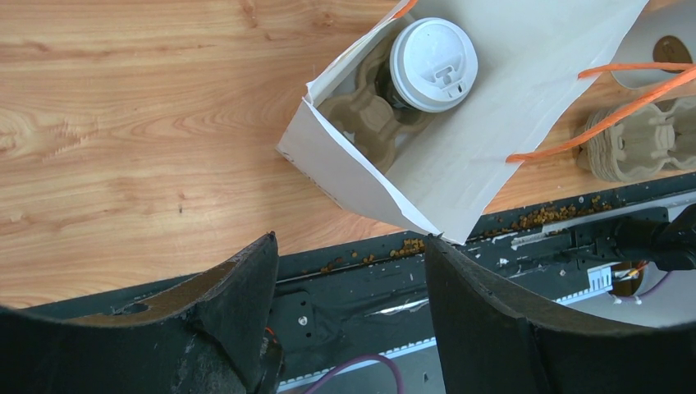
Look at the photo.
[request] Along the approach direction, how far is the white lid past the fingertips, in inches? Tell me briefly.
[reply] Estimated 9.2 inches.
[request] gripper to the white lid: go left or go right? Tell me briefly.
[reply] From what I can see, right.
